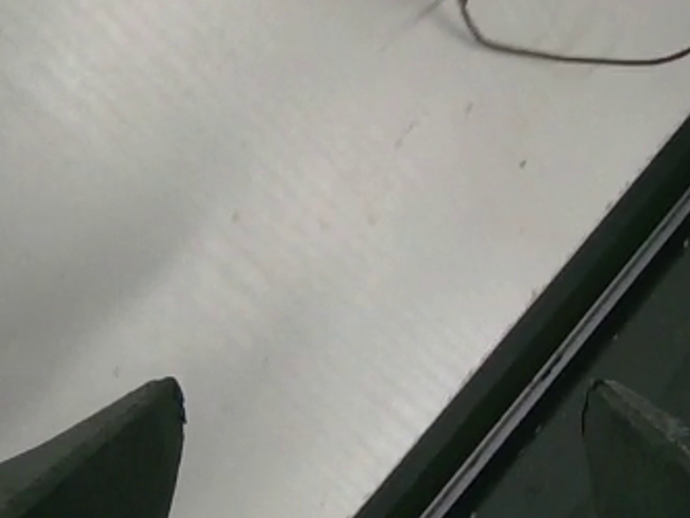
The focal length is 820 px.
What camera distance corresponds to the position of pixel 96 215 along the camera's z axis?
0.722 ft

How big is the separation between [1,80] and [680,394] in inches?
10.77

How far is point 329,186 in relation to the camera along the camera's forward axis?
24.8cm

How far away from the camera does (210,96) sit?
0.747ft

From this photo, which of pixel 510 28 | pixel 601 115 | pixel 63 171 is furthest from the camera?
pixel 601 115

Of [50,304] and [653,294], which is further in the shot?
[653,294]

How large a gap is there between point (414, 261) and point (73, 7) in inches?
4.89

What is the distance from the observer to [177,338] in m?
0.24

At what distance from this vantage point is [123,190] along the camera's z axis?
0.22 meters

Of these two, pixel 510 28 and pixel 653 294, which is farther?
pixel 653 294

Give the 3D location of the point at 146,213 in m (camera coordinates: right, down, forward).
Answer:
(-0.054, -0.012, 0.226)

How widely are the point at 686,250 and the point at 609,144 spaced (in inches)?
2.37

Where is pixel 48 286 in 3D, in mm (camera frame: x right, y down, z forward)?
(-78, 8, 218)

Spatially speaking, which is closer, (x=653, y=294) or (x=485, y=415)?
(x=485, y=415)

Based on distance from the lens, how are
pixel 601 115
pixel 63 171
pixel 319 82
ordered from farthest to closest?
pixel 601 115, pixel 319 82, pixel 63 171

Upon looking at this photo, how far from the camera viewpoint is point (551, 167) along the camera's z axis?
0.28 metres

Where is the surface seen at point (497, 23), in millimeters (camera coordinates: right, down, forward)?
(49, -75, 263)

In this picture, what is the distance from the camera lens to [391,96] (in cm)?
25.2

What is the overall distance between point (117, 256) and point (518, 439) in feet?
0.54

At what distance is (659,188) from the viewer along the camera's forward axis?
310 mm

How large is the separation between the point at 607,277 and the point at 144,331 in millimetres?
175

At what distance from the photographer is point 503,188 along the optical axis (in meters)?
0.28
